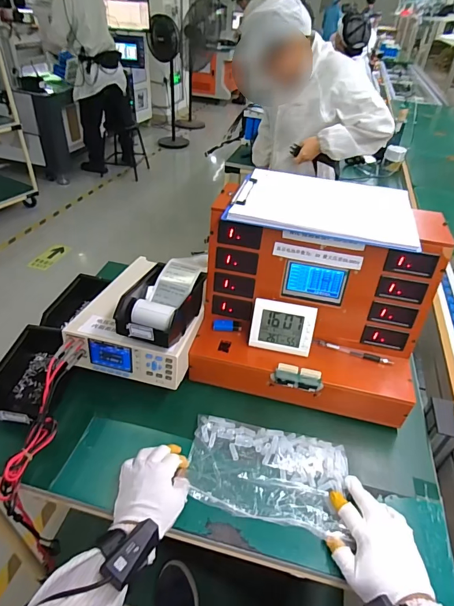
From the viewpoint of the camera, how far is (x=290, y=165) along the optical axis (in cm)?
137.9

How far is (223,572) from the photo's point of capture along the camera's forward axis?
106.0cm

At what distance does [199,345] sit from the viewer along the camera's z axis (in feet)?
2.394

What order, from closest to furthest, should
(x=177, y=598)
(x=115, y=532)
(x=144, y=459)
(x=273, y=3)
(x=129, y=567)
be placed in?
(x=129, y=567) < (x=115, y=532) < (x=144, y=459) < (x=177, y=598) < (x=273, y=3)

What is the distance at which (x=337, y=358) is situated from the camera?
2.323 feet

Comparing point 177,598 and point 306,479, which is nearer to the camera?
point 306,479

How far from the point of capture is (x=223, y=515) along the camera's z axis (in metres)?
0.557

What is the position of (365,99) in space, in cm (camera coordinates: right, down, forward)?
(44.9, -65.7, 121.4)

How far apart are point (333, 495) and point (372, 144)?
1.087m

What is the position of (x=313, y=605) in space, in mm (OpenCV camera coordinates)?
(227, 792, 985)

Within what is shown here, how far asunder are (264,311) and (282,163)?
98.3 centimetres

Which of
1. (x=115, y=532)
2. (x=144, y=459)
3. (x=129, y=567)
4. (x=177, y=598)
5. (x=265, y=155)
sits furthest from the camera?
(x=265, y=155)

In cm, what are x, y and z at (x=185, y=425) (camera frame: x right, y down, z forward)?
(-8.0, 23.3, 71.3)

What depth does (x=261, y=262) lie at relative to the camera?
26.98 inches

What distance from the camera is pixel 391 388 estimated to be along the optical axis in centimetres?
67.6

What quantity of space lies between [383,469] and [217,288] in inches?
16.91

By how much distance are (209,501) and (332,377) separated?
31.4cm

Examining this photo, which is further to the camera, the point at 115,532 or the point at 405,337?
the point at 405,337

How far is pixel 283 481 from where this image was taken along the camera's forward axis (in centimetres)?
59.4

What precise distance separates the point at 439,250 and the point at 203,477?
0.524m

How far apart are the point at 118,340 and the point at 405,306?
0.504m

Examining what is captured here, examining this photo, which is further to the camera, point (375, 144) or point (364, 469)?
point (375, 144)

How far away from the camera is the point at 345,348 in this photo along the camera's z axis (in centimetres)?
71.8
